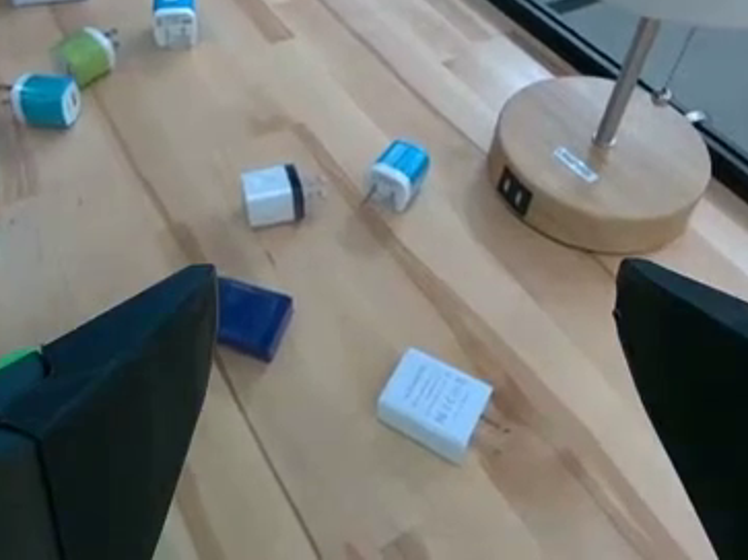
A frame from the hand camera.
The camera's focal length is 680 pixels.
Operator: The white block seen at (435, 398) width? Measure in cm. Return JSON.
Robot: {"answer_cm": 4.5}
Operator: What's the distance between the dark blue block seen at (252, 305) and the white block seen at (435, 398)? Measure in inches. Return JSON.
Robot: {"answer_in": 4.2}
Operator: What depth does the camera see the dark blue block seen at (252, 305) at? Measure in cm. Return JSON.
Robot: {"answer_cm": 35.8}
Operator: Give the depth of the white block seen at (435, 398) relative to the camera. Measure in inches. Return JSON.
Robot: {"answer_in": 12.7}
